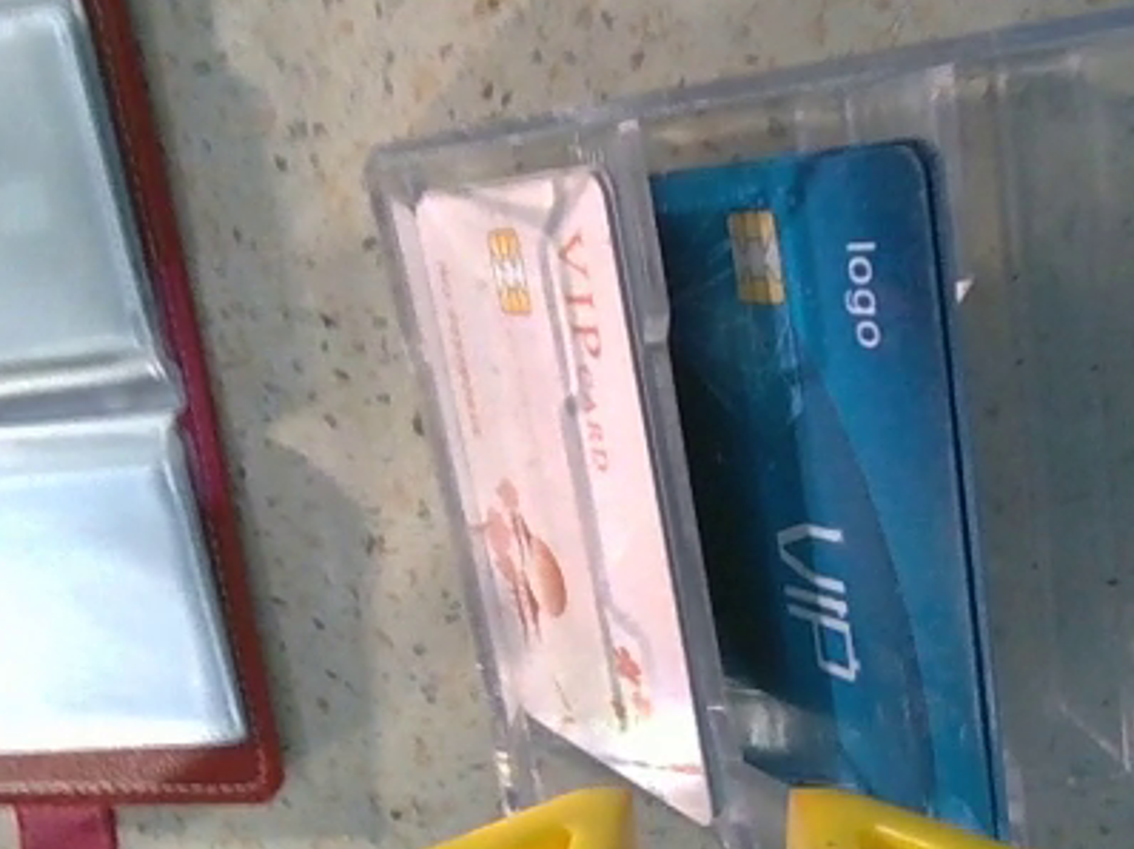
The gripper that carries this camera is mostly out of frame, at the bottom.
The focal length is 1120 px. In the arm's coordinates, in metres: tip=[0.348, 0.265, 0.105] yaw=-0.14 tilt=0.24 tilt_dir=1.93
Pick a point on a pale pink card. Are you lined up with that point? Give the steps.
Pale pink card: at (548, 505)
Where the gripper would land: (756, 586)
Gap right in the image ≈ -0.030 m
Gap up in the image ≈ 0.007 m
Image right, in the arm's axes = (cos(yaw), sin(yaw)) = (cos(-0.14), sin(-0.14)) = (0.990, -0.140)
Image up, in the arm's axes = (-sin(yaw), cos(yaw)) = (0.140, 0.990)
Move = gap right * image right + gap up * image up = -0.030 * (0.990, -0.140) + 0.007 * (0.140, 0.990) = (-0.029, 0.011) m
Goal = tip + move = (0.348, 0.265) + (-0.029, 0.011) = (0.319, 0.276) m
Distance to move = sqrt((-0.029)^2 + 0.011^2) = 0.031 m
Lined up (within 0.02 m)? 0.031 >= 0.02, so no
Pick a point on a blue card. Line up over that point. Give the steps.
Blue card: at (850, 477)
Where the gripper would land: (756, 586)
Gap right in the image ≈ 0.012 m
Gap up in the image ≈ 0.018 m
Image right, in the arm's axes = (cos(yaw), sin(yaw)) = (cos(-0.14), sin(-0.14)) = (0.990, -0.140)
Image up, in the arm's axes = (-sin(yaw), cos(yaw)) = (0.140, 0.990)
Move = gap right * image right + gap up * image up = 0.012 * (0.990, -0.140) + 0.018 * (0.140, 0.990) = (0.014, 0.016) m
Goal = tip + move = (0.348, 0.265) + (0.014, 0.016) = (0.362, 0.281) m
Distance to move = sqrt(0.014^2 + 0.016^2) = 0.021 m
Lined up before the move (within 0.02 m)? 0.021 >= 0.02, so no
